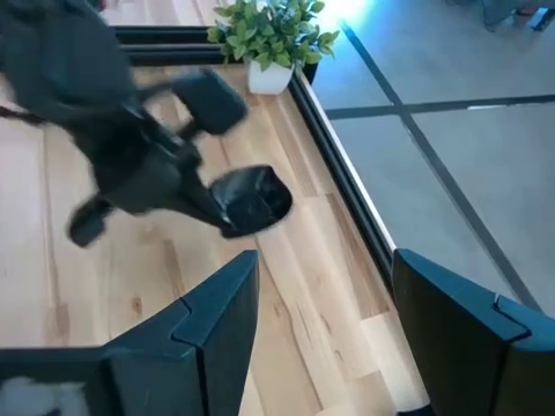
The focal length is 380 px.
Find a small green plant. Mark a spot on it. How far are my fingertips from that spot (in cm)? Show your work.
Where the fingertips would meet: pixel (335, 269), depth ≈ 10.9 cm
Small green plant: pixel (268, 34), depth ≈ 48.7 cm
Forward = object depth − fingertip depth = 48.7 − 10.9 = 37.8 cm
Right of the fingertips ≈ -4.9 cm
Down from the fingertips ≈ -24.0 cm
Total distance = √(forward² + right² + down²) = √(37.8² + (-4.9)² + (-24.0)²) = 45.0 cm
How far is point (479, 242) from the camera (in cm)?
168.8
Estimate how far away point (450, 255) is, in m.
1.60
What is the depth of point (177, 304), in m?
0.07
